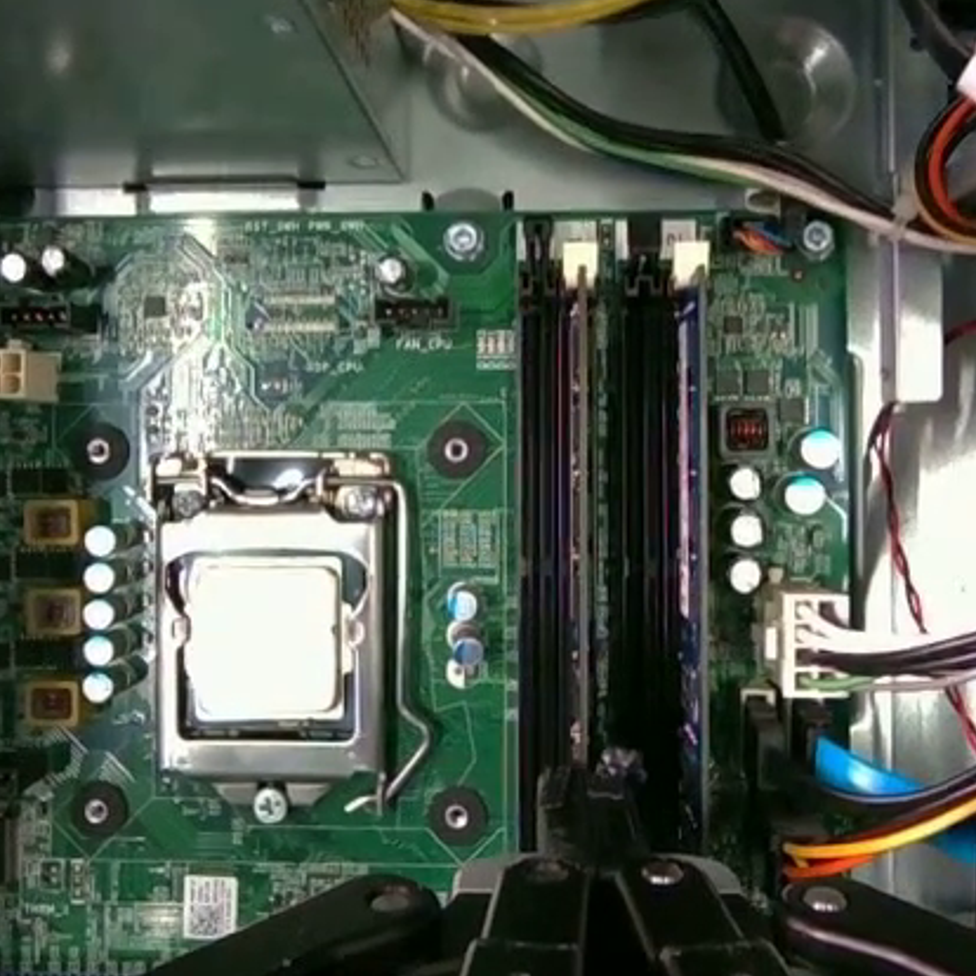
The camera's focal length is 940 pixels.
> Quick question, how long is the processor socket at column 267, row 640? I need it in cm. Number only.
6.6
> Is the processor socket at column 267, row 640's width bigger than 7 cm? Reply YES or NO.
NO
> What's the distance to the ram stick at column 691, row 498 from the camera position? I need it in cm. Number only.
17.5
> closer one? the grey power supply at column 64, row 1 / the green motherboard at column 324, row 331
grey power supply
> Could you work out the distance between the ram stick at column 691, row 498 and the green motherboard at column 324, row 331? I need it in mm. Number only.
83
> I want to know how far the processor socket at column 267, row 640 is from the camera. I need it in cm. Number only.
18.8
